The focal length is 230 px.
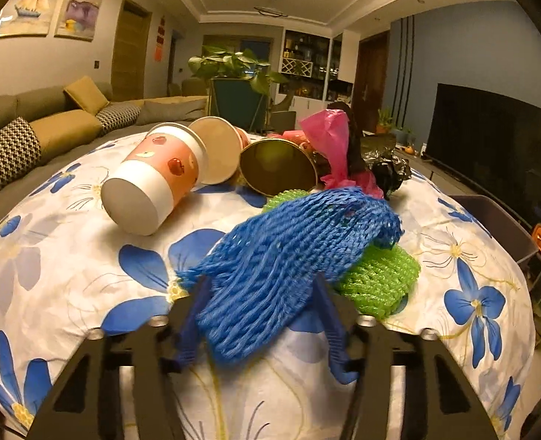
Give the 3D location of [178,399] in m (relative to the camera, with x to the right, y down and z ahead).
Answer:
(-0.039, 0.077, 0.067)

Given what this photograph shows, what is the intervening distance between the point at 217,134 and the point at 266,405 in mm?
216

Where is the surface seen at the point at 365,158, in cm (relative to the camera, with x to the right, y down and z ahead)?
(10.1, -6.5, 21.8)

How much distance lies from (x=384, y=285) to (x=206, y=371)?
0.358 ft

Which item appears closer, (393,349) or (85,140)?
(393,349)

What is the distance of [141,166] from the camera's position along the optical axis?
128 millimetres

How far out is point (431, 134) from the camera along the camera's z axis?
1.715 metres

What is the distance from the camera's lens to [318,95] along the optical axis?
4.251 metres

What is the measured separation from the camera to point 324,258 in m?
0.119

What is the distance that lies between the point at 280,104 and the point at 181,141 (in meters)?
3.783

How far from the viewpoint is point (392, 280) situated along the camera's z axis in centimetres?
12.4

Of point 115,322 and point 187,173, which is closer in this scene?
point 115,322

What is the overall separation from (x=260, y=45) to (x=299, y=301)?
5.167 m

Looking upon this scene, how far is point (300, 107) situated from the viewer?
437.4 cm

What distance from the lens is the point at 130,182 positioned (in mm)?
118

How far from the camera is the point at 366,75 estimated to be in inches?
123.44

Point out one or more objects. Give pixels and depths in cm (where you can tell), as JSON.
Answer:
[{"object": "flowered tablecloth", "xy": [62, 283]}, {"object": "pink bag", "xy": [328, 143], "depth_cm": 17.4}, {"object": "green foam net", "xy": [380, 279]}, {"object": "tipped paper cup", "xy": [151, 187], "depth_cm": 12.7}, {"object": "blue foam net", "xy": [295, 254]}, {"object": "black bag", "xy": [387, 172], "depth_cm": 21.7}]

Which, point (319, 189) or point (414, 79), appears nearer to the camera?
point (319, 189)
